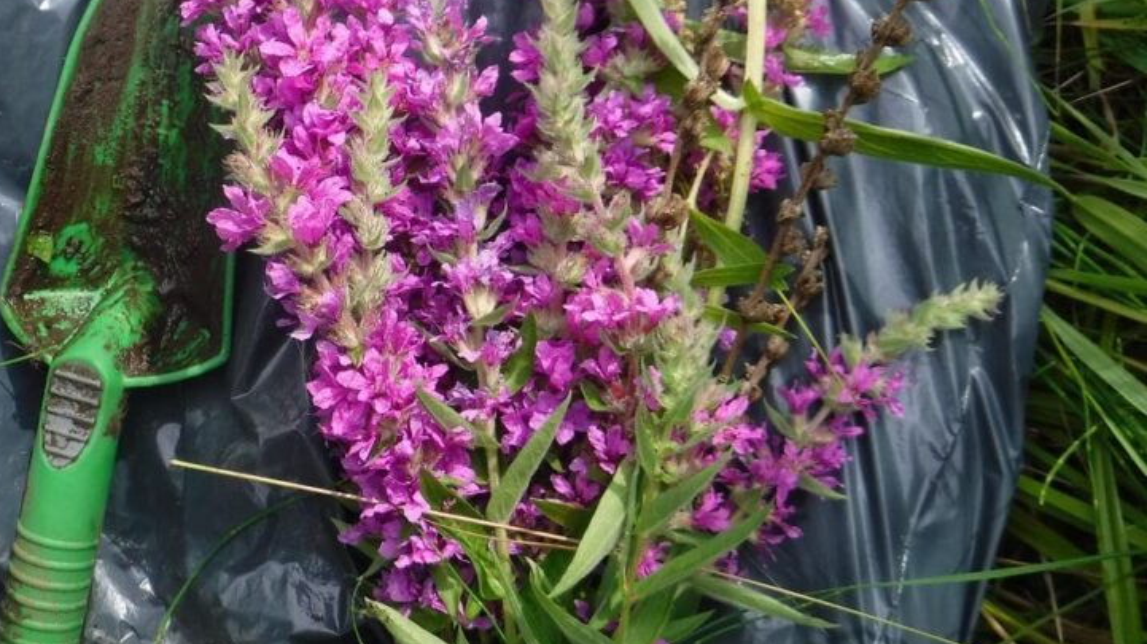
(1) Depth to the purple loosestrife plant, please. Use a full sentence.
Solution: From the viewpoint of this photo, the purple loosestrife plant is 0.656 m away.
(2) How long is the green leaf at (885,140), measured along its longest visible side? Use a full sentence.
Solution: The longest visible dimension of the green leaf at (885,140) is 0.101 m.
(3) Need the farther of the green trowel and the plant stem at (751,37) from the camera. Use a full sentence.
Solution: Of the green trowel and the plant stem at (751,37), the more distant from the viewpoint is the green trowel.
